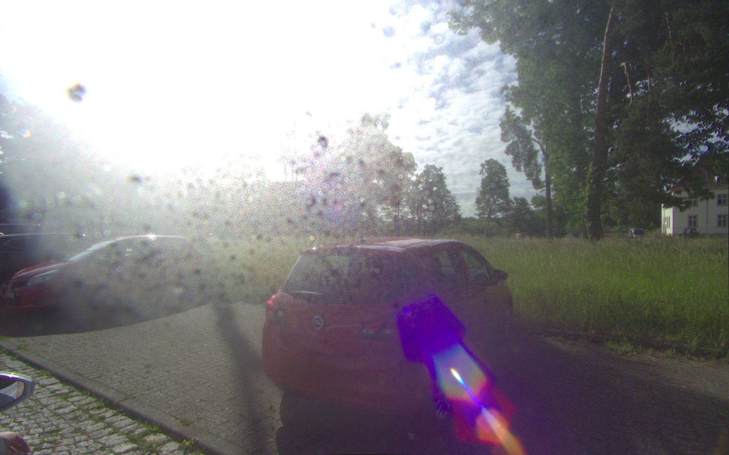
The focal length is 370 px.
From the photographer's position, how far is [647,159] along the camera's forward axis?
55.3 ft

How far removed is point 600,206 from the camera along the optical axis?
21343mm

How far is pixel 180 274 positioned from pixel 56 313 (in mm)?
2395

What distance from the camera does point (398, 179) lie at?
5358 centimetres

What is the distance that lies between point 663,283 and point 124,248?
1151cm

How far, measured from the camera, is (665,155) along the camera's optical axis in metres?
15.5

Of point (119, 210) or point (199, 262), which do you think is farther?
point (119, 210)

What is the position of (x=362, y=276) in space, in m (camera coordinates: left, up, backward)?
(0.03, -0.47, -4.24)

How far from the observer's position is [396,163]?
51.7 m

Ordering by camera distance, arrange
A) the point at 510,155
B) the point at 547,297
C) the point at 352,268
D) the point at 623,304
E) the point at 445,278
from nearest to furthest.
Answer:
the point at 445,278, the point at 352,268, the point at 623,304, the point at 547,297, the point at 510,155

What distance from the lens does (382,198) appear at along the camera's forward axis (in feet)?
171

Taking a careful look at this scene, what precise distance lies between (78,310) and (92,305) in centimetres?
33

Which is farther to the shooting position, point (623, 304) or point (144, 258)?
point (144, 258)

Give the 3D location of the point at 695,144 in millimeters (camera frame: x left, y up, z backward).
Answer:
(-19049, 4977, -21487)

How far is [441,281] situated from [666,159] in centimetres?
1969

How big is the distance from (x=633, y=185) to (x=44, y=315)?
21.0 meters

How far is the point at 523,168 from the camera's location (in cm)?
4339

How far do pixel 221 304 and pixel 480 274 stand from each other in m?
6.10

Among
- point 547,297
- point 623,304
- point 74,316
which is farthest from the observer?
point 74,316

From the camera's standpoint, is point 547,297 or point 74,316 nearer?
point 547,297

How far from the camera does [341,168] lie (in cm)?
5843

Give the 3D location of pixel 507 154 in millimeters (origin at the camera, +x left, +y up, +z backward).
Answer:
(-17047, 9212, -44501)

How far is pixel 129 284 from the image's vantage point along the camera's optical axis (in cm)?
808
